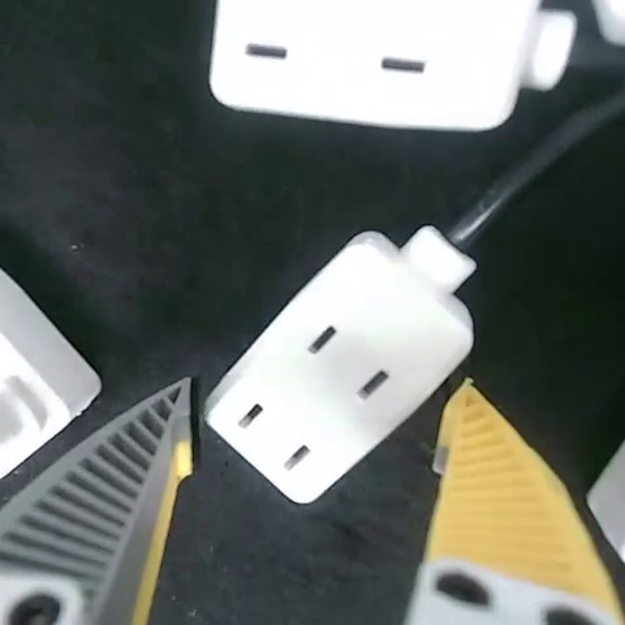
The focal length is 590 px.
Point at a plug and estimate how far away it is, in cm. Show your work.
Pixel: (361, 348)
Edges: (248, 460), (456, 251)
Apparent size = sqrt((456 - 248)^2 + (460 - 251)^2) = 295 px
Real size: about 5.6 cm
Distance from the camera = focal length * real size / apparent size = 590 * 5.6 / 295 = 11.2 cm
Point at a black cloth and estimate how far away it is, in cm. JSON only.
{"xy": [56, 130], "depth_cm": 12.4}
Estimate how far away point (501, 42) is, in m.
0.091
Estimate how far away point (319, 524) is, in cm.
13.9
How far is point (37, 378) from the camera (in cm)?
12.7
